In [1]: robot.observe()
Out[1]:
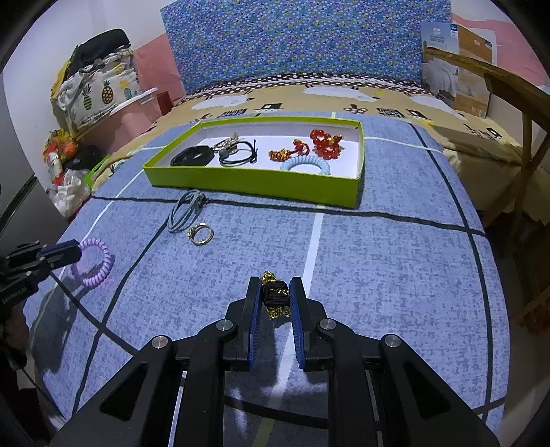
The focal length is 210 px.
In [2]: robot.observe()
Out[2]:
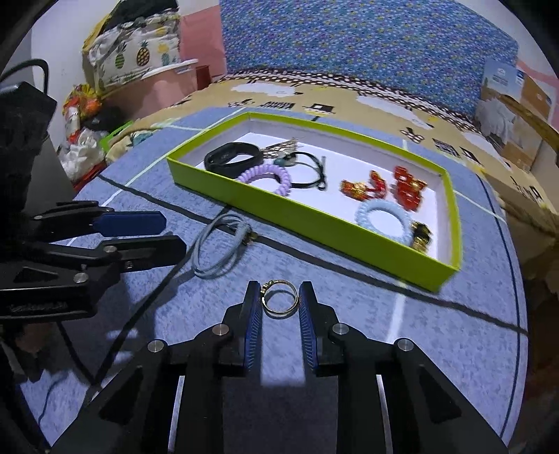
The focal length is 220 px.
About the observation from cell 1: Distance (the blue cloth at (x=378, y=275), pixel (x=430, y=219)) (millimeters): 88
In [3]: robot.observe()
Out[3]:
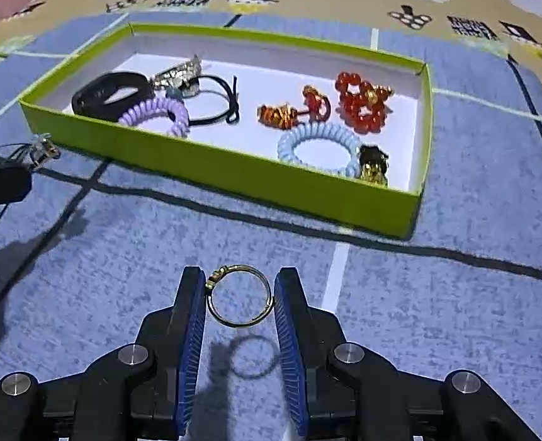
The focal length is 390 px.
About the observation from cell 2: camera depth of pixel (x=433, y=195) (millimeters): 202
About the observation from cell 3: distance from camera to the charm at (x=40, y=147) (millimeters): 160
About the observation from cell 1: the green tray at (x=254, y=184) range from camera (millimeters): 203
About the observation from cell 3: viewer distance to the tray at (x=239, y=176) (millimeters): 204
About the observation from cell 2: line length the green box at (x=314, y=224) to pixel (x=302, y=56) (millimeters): 1359
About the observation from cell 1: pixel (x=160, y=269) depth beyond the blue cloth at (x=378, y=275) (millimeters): 30
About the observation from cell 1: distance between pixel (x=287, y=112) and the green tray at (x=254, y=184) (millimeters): 266
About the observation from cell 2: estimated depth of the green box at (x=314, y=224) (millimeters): 146
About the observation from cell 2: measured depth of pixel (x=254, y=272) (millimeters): 144
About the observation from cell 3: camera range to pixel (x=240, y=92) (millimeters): 288
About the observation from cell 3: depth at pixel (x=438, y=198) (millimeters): 215
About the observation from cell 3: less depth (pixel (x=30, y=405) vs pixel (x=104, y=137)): pixel (x=30, y=405)
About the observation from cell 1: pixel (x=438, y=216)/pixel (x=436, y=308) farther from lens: pixel (x=438, y=216)
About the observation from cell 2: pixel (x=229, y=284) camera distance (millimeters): 139
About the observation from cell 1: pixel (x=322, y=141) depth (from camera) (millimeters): 242
